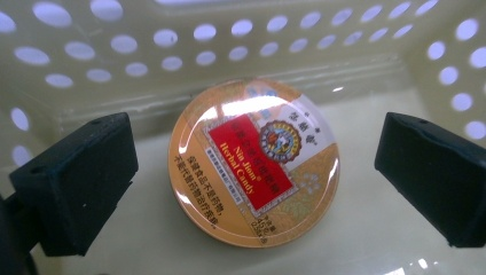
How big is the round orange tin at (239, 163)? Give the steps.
Physical span ≈ 6.8 cm
Endpoints: (169, 163), (338, 163)
Span in the image = 338 - 169 = 169 px
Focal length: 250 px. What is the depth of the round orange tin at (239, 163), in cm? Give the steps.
Distance = focal length × physical span / span in the image = 250 × 6.8 / 169 = 10.1 cm
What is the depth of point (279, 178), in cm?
9.7
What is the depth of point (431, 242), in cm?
12.2
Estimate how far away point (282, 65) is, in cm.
12.8
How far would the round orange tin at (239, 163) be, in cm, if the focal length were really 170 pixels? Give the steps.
Distance = focal length × physical span / span in the image = 170 × 6.8 / 169 = 6.8 cm
